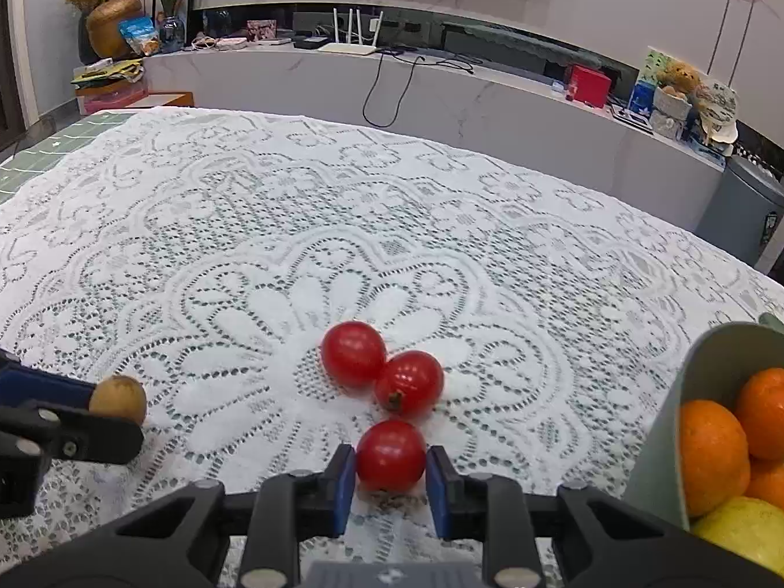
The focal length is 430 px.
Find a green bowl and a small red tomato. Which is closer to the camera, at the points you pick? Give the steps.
Green bowl: at (720, 362), depth ~ 15.0 cm
Small red tomato: at (351, 346), depth ~ 19.5 cm
Compare the depths: 15.0 < 19.5
Closer to the camera: green bowl
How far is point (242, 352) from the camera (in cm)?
21.3
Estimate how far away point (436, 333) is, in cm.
23.8
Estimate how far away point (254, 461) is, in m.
0.175
